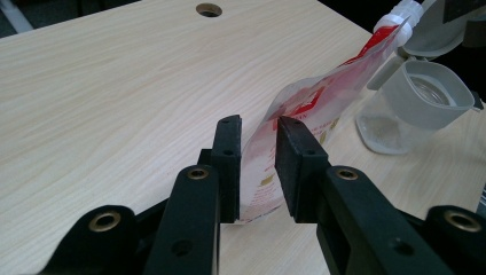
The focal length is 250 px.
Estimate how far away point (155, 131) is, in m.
0.30
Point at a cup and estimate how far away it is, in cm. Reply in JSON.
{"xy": [422, 99], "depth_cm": 26.6}
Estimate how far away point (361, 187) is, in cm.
6.9
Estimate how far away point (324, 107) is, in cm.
13.8
